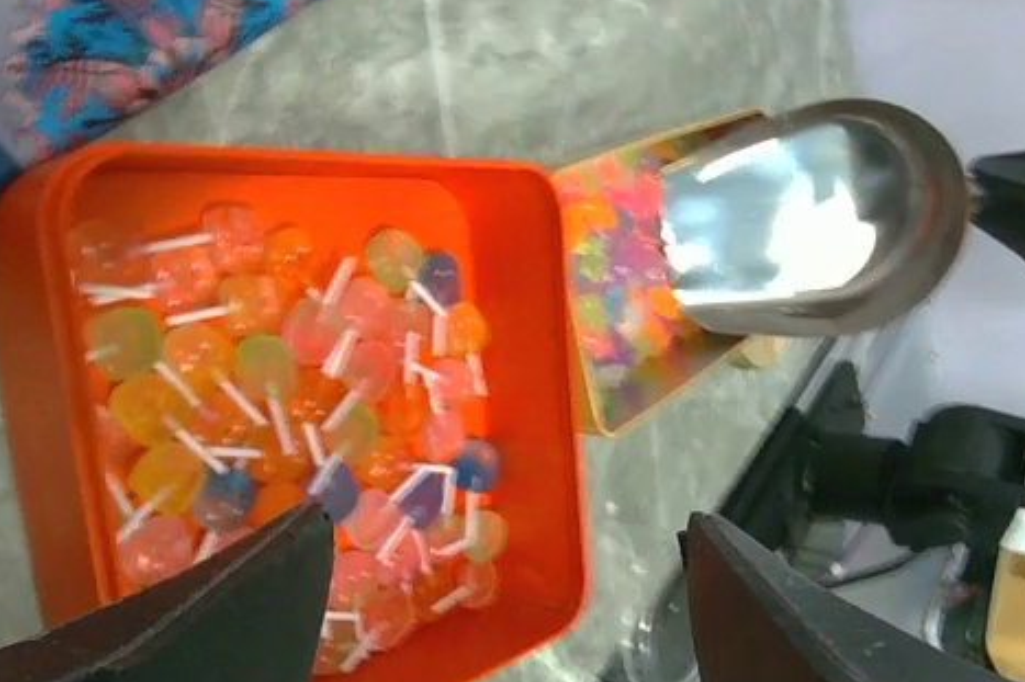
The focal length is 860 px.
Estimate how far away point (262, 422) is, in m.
0.291
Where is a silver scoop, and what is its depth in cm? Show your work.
Location: (815, 222)
Opposite edges: (667, 251), (966, 191)
Apparent span = sqrt((966 - 667)^2 + (251 - 191)^2) = 305 px
Actual span: about 14.5 cm
Distance from the camera = focal length * actual span / apparent span = 860 * 14.5 / 305 = 40.9 cm
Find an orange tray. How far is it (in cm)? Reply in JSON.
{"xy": [479, 211], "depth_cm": 34.8}
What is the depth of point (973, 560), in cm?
92.7
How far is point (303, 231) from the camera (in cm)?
30.0
